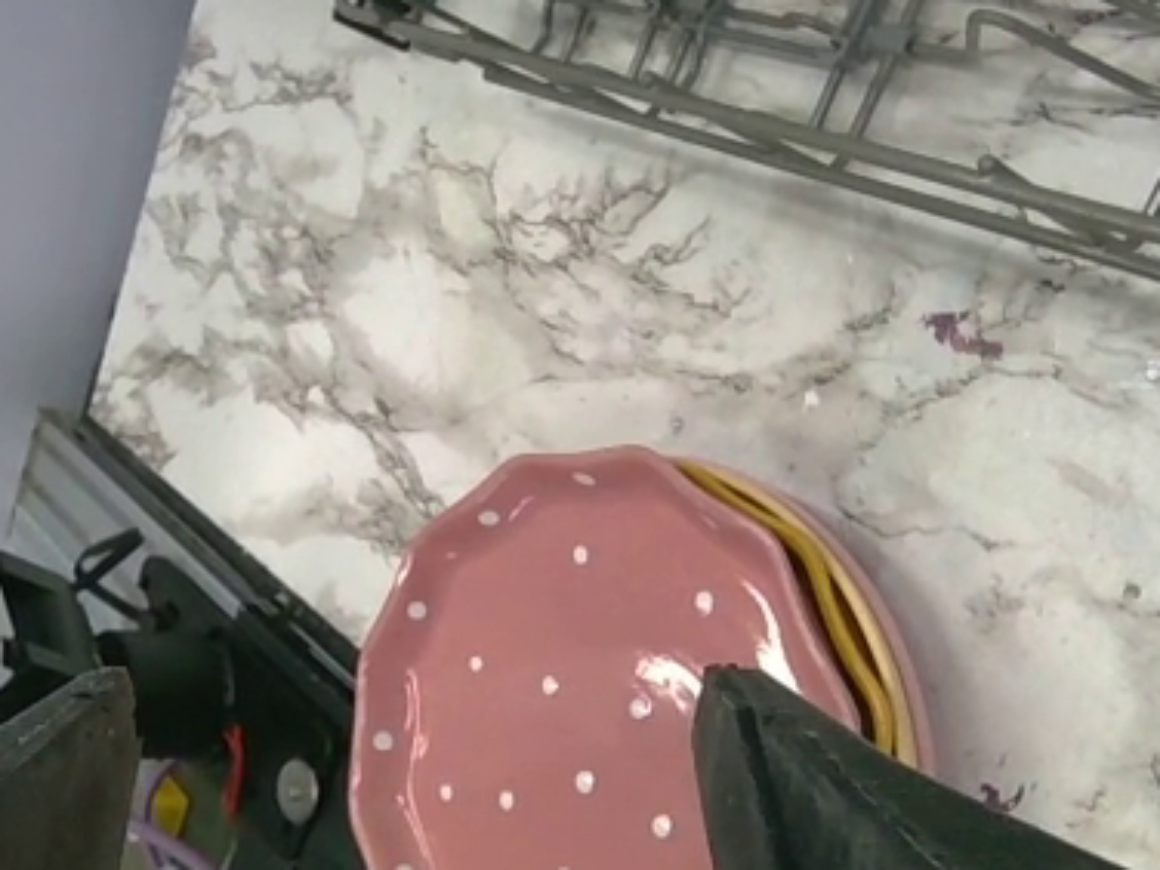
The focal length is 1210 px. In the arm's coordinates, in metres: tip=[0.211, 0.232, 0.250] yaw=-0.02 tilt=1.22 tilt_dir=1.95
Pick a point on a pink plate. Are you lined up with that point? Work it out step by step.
Pink plate: at (526, 803)
Where the gripper would land if lowered vertically: (1125, 713)
Gap right in the picture ≈ -0.168 m
Gap up in the picture ≈ -0.023 m
Picture right, in the arm's axes = (cos(yaw), sin(yaw)) = (cos(-0.02), sin(-0.02)) = (1.000, -0.020)
Picture up, in the arm's axes = (-sin(yaw), cos(yaw)) = (0.020, 1.000)
Move = gap right × picture right + gap up × picture up = -0.168 × (1.000, -0.020) + (-0.023) × (0.020, 1.000) = (-0.168, -0.020) m
Target = tip + move = (0.211, 0.232) + (-0.168, -0.020) = (0.043, 0.212) m
Length of the move = √((-0.168)² + (-0.020)²) = 0.169 m
Lined up (within 0.02 m)? 0.169 ≥ 0.02, so no
